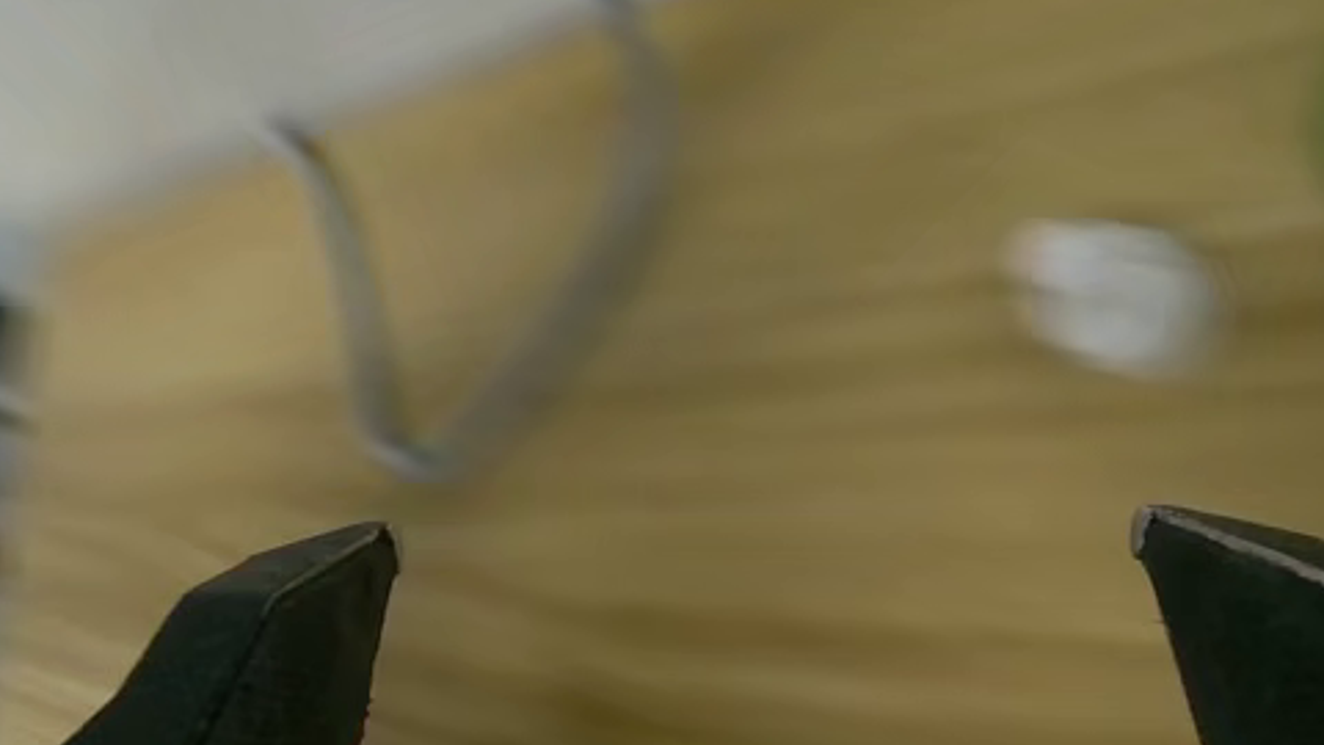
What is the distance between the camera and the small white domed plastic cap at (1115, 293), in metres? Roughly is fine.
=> about 0.21 metres
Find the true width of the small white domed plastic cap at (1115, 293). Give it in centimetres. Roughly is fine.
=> about 3 centimetres
